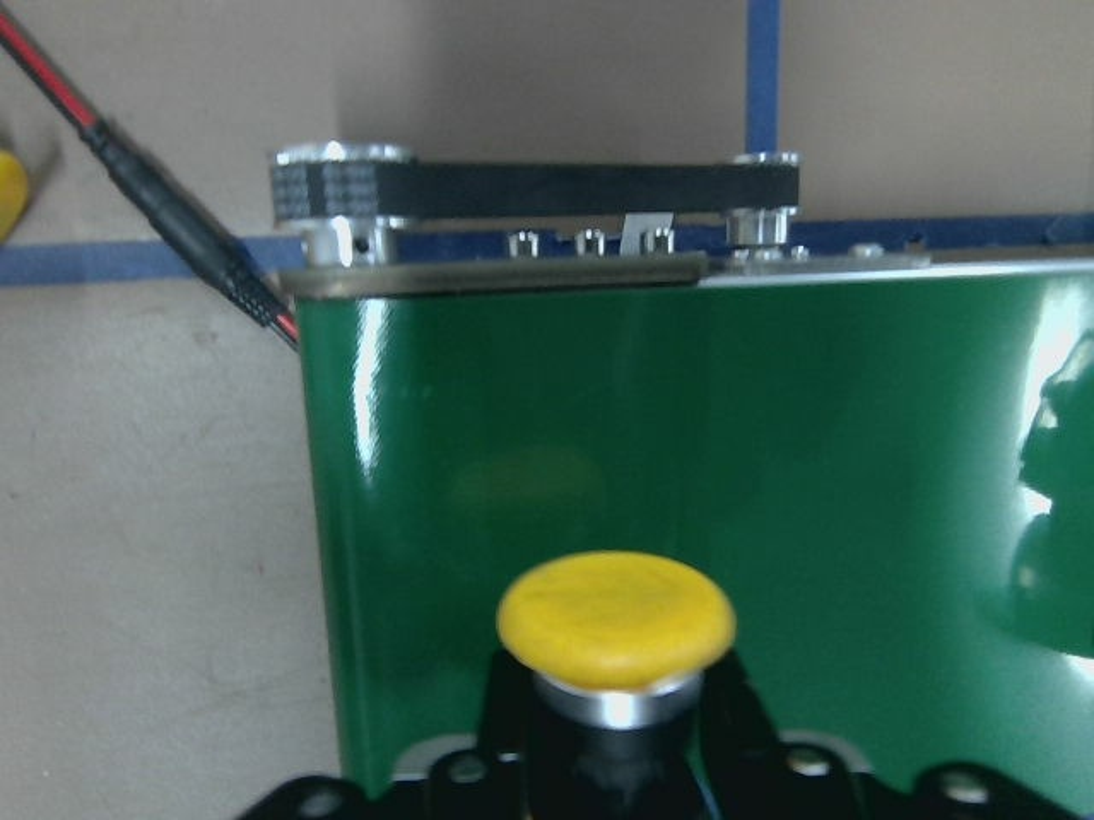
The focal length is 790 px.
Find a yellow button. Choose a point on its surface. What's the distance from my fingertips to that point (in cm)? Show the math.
Where the fingertips would meet: pixel (613, 697), depth ≈ 16.0 cm
Yellow button: pixel (628, 622), depth ≈ 14.0 cm
Ahead = object depth − fingertip depth = 14.0 − 16.0 = -2.0 cm
Right of the fingertips ≈ 0.1 cm
Down from the fingertips ≈ -2.0 cm
Total distance = √(ahead² + right² + down²) = √((-2.0)² + 0.1² + (-2.0)²) = 2.8 cm
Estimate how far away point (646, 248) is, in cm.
16.6
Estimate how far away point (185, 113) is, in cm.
19.4
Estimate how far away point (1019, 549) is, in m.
0.193
